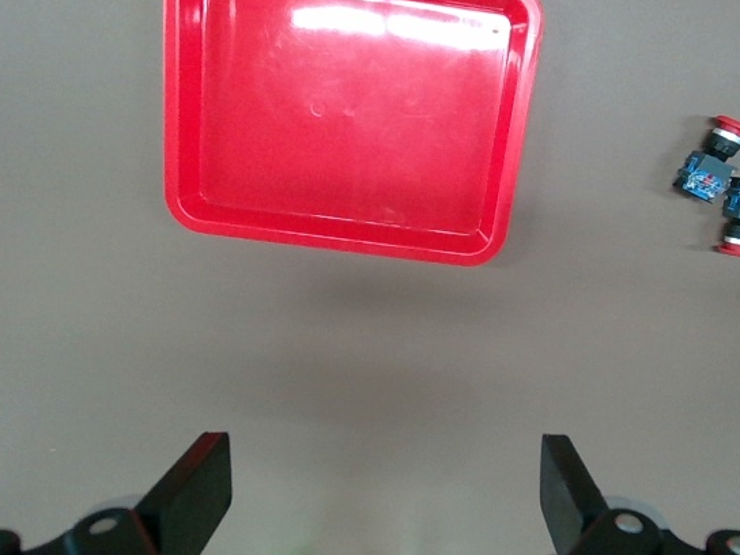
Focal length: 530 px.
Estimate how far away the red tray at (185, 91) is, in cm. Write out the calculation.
Actual size ≈ 33.2 cm
Edges: (165, 78), (525, 126)
Size in pixels = √((525 - 165)² + (126 - 78)²) = 363 px
Depth = focal length · actual size / size in pixels = 530 · 33.2 / 363 = 48.5 cm
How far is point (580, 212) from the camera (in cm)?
53.9
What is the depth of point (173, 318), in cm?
56.8
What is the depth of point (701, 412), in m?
0.602
